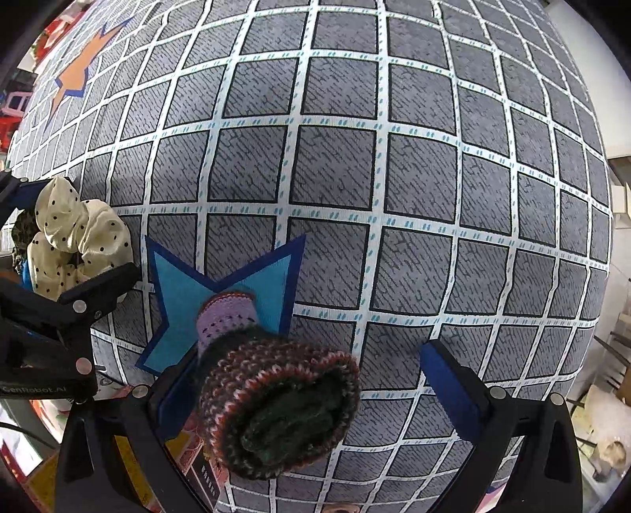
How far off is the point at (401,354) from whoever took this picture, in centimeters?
roughly 11.0 cm
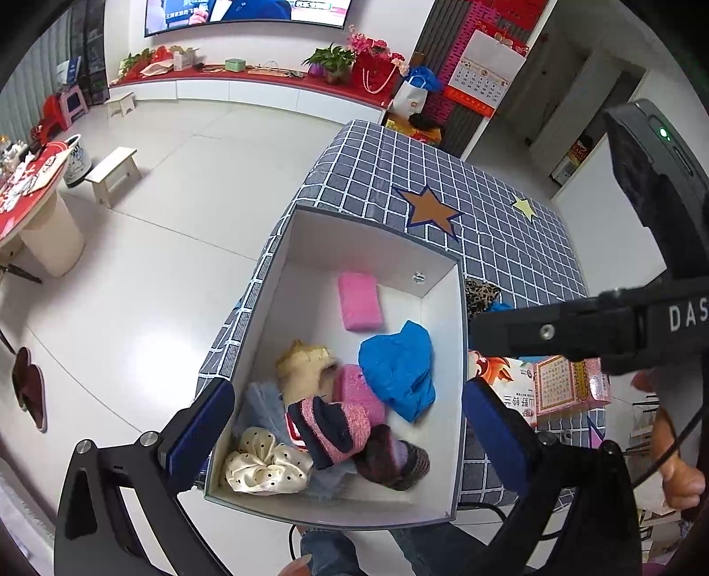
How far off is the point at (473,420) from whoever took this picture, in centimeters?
roughly 9.3 cm
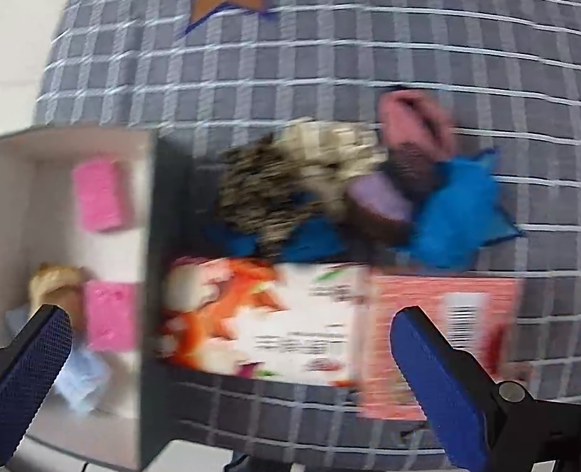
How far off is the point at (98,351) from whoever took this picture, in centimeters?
roughly 35.1 cm
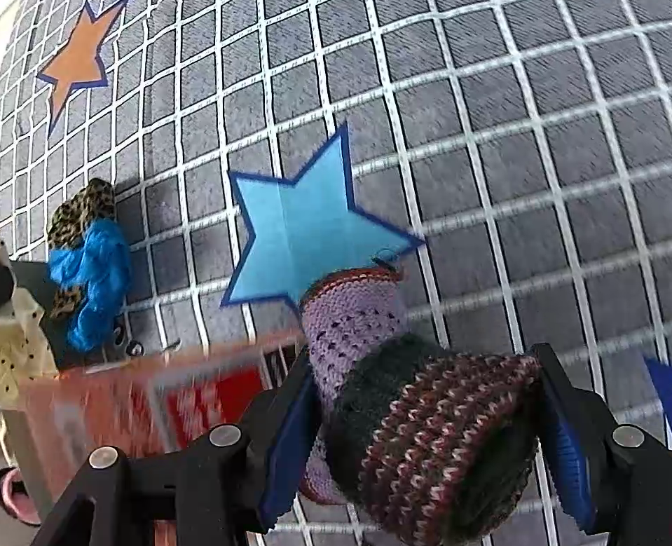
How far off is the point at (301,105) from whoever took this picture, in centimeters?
roughly 26.9 cm
